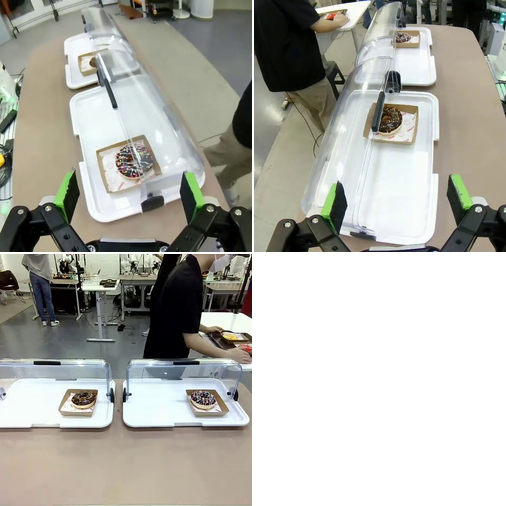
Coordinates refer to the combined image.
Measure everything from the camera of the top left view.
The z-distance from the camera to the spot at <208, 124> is 158.3 cm.
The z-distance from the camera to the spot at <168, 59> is 216.3 cm.
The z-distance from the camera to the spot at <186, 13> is 284.1 cm.
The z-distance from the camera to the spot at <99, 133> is 58.3 cm.
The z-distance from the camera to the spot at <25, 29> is 360.3 cm.
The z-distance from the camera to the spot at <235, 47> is 219.1 cm.
